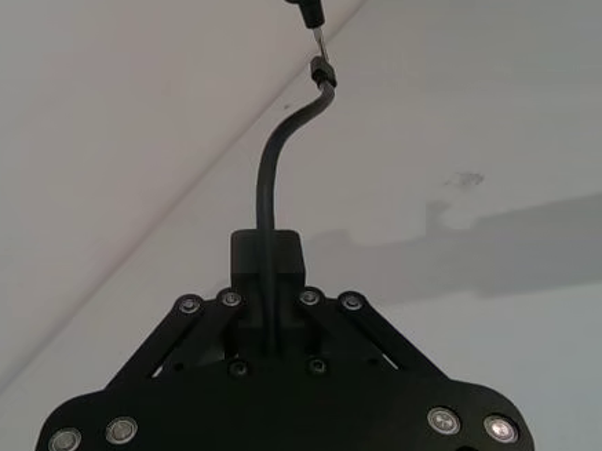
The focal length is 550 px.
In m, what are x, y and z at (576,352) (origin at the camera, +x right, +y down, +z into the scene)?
(0.127, 0.059, 0.265)

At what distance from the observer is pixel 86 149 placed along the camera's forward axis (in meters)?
0.513

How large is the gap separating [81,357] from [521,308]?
0.341 meters

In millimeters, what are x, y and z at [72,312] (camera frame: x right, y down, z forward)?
(-229, 87, 526)

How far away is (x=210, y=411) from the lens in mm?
103

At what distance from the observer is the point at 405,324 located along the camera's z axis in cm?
32.1

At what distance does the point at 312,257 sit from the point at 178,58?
305 millimetres

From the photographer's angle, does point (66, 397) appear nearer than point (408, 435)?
No

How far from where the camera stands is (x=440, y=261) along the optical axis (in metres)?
0.345

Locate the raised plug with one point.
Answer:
[324, 79]

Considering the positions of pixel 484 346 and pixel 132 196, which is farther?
pixel 132 196

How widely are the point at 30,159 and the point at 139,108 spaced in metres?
0.127

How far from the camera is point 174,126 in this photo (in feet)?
1.932

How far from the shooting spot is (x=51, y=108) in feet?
1.581

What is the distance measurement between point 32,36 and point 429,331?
41.4 centimetres

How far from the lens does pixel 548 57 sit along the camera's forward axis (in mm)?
459

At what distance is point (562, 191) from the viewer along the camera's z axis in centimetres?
34.3

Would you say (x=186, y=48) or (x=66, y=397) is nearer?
(x=66, y=397)
